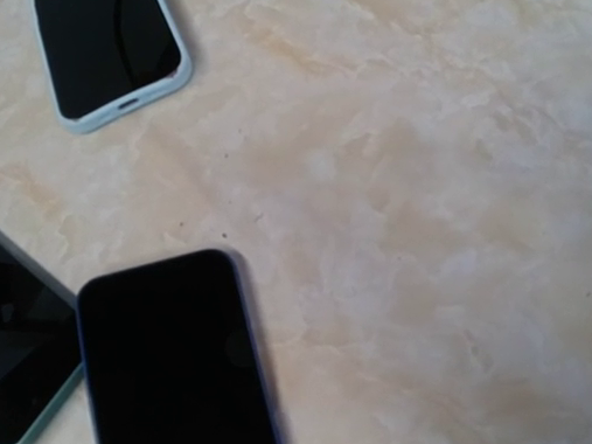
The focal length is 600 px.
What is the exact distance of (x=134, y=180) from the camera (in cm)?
28.1

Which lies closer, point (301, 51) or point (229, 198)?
point (229, 198)

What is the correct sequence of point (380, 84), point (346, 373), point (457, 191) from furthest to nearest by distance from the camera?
point (380, 84) > point (457, 191) > point (346, 373)

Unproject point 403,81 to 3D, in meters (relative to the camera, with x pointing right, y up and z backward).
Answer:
(0.052, 0.068, -0.282)

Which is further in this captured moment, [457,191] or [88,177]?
[88,177]

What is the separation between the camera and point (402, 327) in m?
0.236

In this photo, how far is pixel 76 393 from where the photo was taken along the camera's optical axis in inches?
9.57

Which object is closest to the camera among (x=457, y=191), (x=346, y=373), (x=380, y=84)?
(x=346, y=373)

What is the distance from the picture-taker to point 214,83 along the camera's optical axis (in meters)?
0.297

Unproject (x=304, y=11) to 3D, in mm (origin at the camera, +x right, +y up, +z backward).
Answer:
(5, 113, -308)

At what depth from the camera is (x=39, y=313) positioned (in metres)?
0.252

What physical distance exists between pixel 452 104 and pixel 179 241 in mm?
142

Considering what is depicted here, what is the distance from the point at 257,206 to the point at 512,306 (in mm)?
118

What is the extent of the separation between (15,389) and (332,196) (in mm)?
163

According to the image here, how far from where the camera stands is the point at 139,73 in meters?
0.293

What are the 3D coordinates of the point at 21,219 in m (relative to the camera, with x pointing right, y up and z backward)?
(-0.138, 0.001, -0.282)

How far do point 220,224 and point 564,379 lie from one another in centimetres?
15.9

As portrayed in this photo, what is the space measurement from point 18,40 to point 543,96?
0.981 feet

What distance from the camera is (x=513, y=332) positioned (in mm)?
229

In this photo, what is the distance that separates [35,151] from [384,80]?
18.4 centimetres

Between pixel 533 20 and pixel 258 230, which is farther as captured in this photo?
pixel 533 20

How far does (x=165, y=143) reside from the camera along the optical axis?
28.7 cm

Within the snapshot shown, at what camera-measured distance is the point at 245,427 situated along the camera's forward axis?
22.1 centimetres
